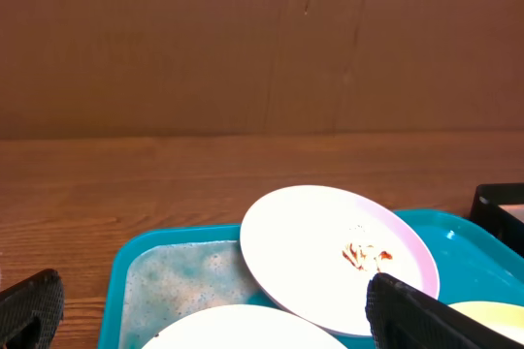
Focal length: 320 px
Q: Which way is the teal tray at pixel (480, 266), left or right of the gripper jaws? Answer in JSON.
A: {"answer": "right"}
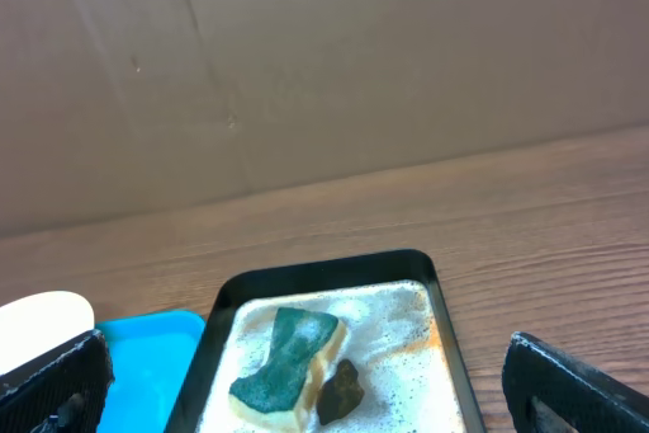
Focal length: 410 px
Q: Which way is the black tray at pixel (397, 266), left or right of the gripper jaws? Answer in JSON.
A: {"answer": "right"}
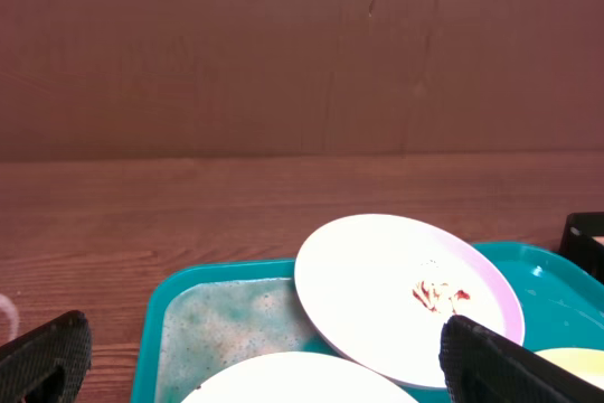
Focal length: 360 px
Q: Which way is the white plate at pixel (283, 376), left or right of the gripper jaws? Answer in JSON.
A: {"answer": "right"}
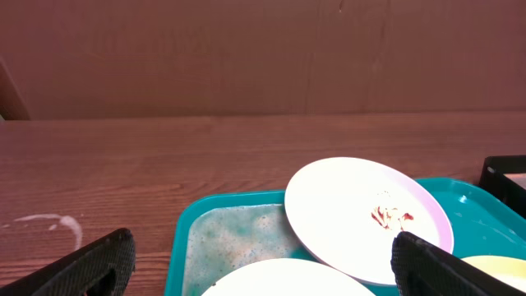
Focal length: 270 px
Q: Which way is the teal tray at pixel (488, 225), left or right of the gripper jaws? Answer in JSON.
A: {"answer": "right"}
